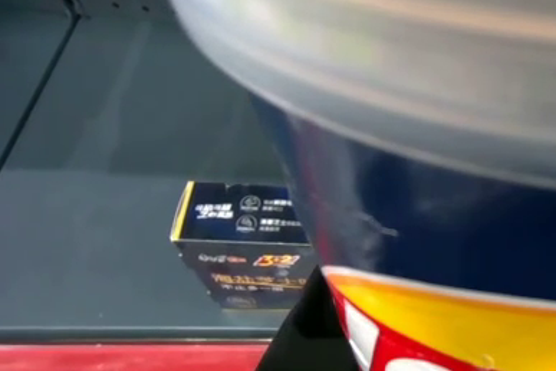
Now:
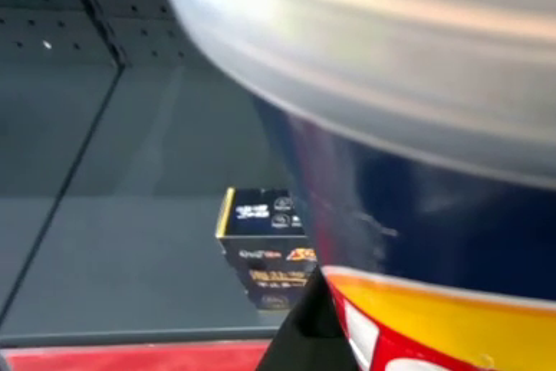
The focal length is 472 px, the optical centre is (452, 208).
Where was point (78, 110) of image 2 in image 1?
[25, 65]
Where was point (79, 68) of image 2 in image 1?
[25, 16]
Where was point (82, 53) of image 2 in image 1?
[28, 0]
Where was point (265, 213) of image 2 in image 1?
[228, 213]
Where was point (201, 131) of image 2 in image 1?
[168, 99]
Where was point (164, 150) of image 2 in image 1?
[124, 118]
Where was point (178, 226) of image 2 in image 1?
[137, 208]
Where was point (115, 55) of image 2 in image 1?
[69, 3]
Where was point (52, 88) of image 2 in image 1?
out of view
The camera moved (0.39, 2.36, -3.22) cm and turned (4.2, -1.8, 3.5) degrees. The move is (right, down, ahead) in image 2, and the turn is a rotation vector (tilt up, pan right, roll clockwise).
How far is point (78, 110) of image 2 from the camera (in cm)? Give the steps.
Match in image 1: (25, 65)
Lens distortion: small
Without the rotation = (25, 65) rotated by (-4.2, 1.8, -3.5) degrees = (52, 130)
Shift in x = 52 − 78 = -26 px
Pixels from centre = 52 − 452 = -400 px
Depth = (focal length × move right − pixels from centre × move ahead) / shift = (472 × 0.39 − (-400) × (-3.22)) / (-26) = (184.08 − 1288) / (-26) = -1103.92 / (-26) = 42.5 cm
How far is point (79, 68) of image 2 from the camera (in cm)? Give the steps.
Match in image 1: (25, 16)
Lens distortion: small
Without the rotation = (25, 16) rotated by (-4.2, 1.8, -3.5) degrees = (52, 84)
Shift in x = 52 − 79 = -27 px
Pixels from centre = 52 − 452 = -400 px
Depth = (focal length × move right − pixels from centre × move ahead) / shift = (472 × 0.39 − (-400) × (-3.22)) / (-27) = (184.08 − 1288) / (-27) = -1103.92 / (-27) = 40.9 cm
